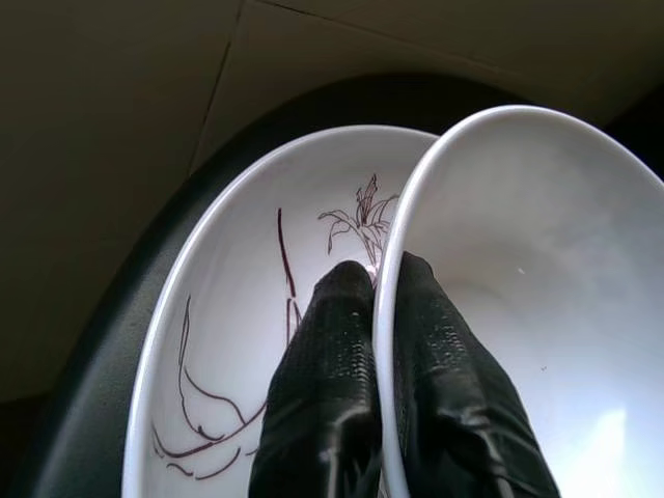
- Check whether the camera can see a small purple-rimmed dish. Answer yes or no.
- no
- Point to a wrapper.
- I can't tell, because I don't see any wrapper.
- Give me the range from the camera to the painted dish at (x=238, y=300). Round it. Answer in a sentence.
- I'd say 12 centimetres.
